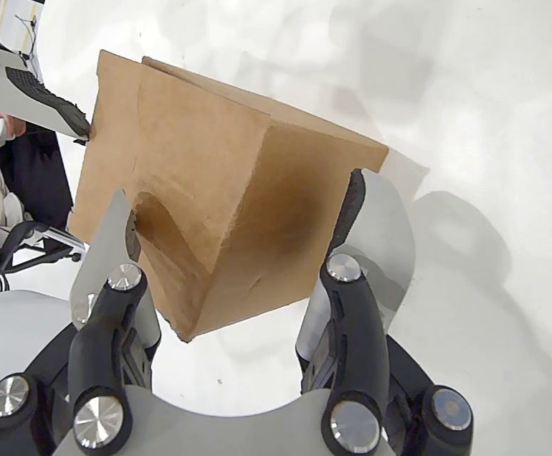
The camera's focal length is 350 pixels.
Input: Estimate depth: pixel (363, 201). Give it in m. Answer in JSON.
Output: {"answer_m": 0.089}
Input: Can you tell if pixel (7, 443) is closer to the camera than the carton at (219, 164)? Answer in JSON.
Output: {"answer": true}
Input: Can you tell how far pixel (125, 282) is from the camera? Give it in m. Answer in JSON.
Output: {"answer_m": 0.083}
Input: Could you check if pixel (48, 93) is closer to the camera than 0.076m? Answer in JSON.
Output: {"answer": false}
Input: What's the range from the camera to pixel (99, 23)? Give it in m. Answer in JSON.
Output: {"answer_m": 0.336}
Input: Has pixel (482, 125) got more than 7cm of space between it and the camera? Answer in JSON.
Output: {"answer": true}
